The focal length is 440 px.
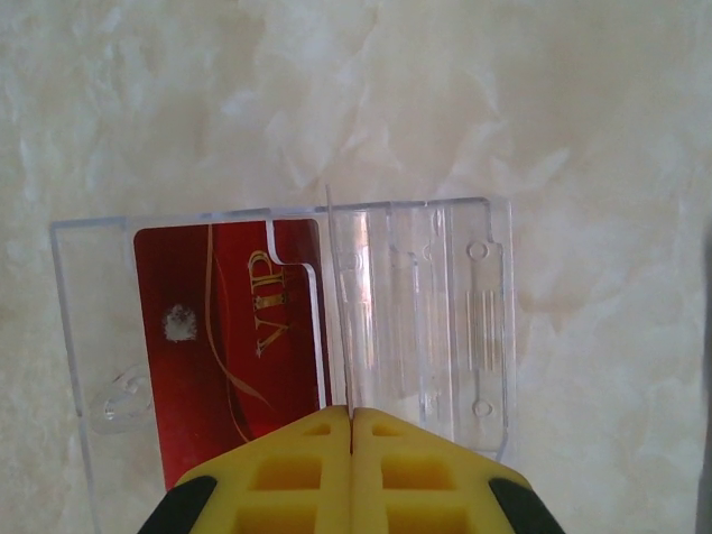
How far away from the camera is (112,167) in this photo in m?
0.222

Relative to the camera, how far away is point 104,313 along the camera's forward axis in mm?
237

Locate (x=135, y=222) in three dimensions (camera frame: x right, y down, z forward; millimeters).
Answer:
(-112, -22, 221)

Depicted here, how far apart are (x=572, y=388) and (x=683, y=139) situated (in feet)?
0.296

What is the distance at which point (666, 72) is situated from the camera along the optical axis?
0.455 ft

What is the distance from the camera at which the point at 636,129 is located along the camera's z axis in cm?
14.4

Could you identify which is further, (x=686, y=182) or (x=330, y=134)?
(x=330, y=134)

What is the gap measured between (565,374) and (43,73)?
290 mm

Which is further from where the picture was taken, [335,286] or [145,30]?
[145,30]

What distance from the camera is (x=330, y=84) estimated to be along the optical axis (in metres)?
0.177

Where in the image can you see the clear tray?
(491, 312)

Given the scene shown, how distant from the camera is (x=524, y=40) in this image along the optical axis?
15.1cm

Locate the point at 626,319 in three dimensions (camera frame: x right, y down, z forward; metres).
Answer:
(0.093, 0.018, 0.151)

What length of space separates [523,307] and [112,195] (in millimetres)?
203

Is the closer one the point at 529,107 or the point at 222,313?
the point at 222,313

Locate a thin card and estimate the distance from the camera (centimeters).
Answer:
(236, 329), 9.8 centimeters

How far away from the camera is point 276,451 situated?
71mm

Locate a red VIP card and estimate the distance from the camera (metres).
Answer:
(222,346), 0.099 metres

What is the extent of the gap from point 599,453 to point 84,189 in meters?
0.267

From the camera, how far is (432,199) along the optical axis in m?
0.169
